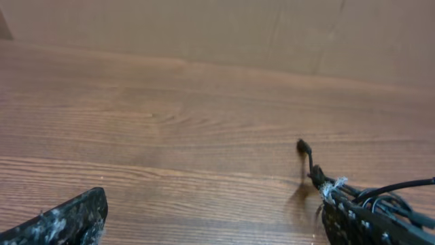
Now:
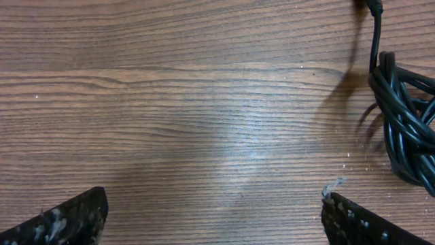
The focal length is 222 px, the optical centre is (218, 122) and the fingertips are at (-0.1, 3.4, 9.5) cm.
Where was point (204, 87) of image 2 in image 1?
[211, 183]
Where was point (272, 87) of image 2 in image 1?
[254, 187]
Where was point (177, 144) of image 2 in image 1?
[189, 216]
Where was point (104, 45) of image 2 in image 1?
[152, 156]
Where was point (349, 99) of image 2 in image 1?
[305, 199]
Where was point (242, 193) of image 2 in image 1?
out of view
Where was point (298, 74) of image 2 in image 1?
[270, 182]
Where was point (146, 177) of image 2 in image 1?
[162, 238]
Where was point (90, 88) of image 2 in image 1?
[137, 176]
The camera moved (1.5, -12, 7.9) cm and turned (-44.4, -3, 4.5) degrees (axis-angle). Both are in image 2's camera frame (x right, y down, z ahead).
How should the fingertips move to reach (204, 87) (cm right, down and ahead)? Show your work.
Same point in image 1: (211, 183)
Lens distortion: small
With the camera's turn undone = (211, 183) rotated by (44.4, 3, -4.5) degrees = (221, -1)
Disparity in y = -1 - 87 = -88 px
Pixels from centre = -1 - 122 = -123 px
Depth = (focal length * move down - pixels from centre * move ahead) / disparity = (222 * (-12) - (-123) * 7.9) / (-88) = (-2664 - (-971.7)) / (-88) = -1692.3 / (-88) = 19.2 cm
Right of the camera = (x - centre x) * depth / focal length = (204 - 218) * 19.2 / 222 = -1.2 cm
Down from the camera = (y - centre y) * depth / focal length = (87 - 122) * 19.2 / 222 = -3.0 cm
Offset = (right, down, depth) - fingertips = (-1.2, -3.0, 19.2) - (-0.1, 3.4, 9.5) = (-1.1, -6.4, 9.7) cm
If I closed now, would that point be between the fingertips? no
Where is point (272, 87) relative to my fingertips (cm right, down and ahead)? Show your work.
Same point in image 1: (254, 187)
Lens distortion: small
With the camera's turn undone = (254, 187) rotated by (44.4, 3, -4.5) degrees = (269, -1)
Disparity in y = -1 - 87 = -88 px
Pixels from centre = -1 - 122 = -123 px
Depth = (focal length * move down - pixels from centre * move ahead) / disparity = (222 * (-12) - (-123) * 7.9) / (-88) = (-2664 - (-971.7)) / (-88) = -1692.3 / (-88) = 19.2 cm
Right of the camera = (x - centre x) * depth / focal length = (272 - 218) * 19.2 / 222 = 4.7 cm
Down from the camera = (y - centre y) * depth / focal length = (87 - 122) * 19.2 / 222 = -3.0 cm
Offset = (right, down, depth) - fingertips = (4.7, -3.0, 19.2) - (-0.1, 3.4, 9.5) = (4.8, -6.4, 9.7) cm
If I closed now, would that point be between the fingertips? no
